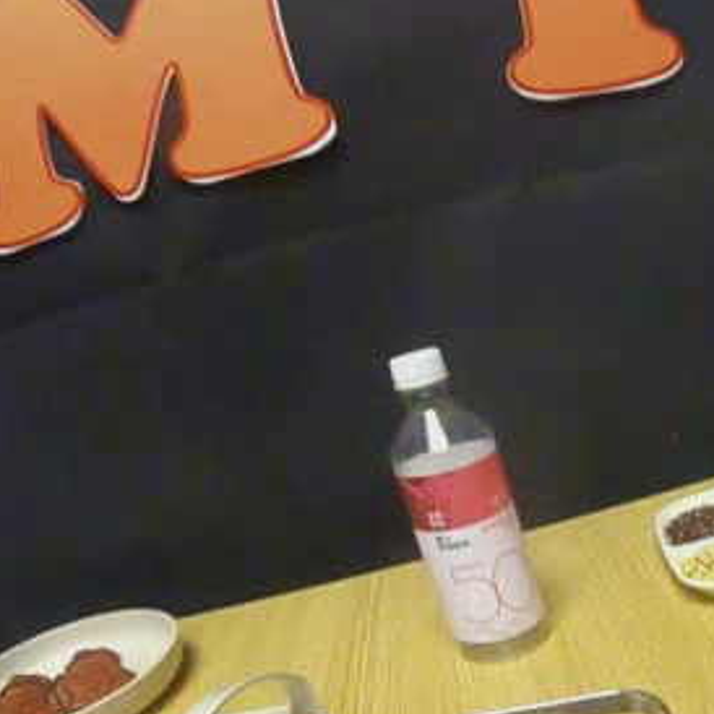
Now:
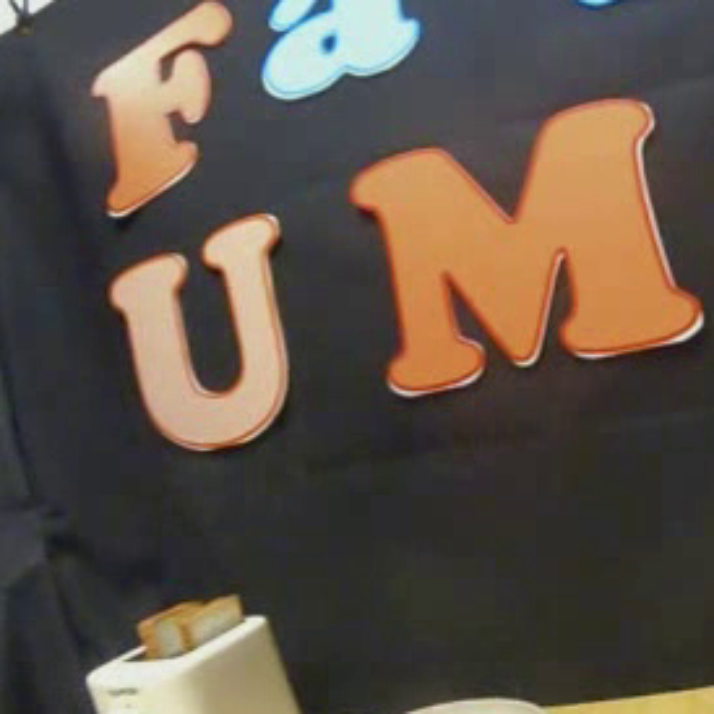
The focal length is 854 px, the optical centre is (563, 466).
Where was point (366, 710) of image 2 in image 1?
[1, 644]
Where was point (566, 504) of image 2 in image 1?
[182, 366]
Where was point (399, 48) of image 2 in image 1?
out of view
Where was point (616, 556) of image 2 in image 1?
[245, 424]
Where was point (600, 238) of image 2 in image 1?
[217, 48]
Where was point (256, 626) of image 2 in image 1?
out of view
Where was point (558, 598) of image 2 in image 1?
[186, 483]
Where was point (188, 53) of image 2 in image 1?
out of view
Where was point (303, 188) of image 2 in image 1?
out of view
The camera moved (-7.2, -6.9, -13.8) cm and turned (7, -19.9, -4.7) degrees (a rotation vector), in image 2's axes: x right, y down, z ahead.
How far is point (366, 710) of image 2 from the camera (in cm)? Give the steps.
In image 1: (1, 644)
Lens distortion: too large to triangulate
Depth ≈ 96.2 cm
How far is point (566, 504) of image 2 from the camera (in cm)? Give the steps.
In image 1: (182, 366)
Lens distortion: too large to triangulate
Depth ≈ 87.0 cm
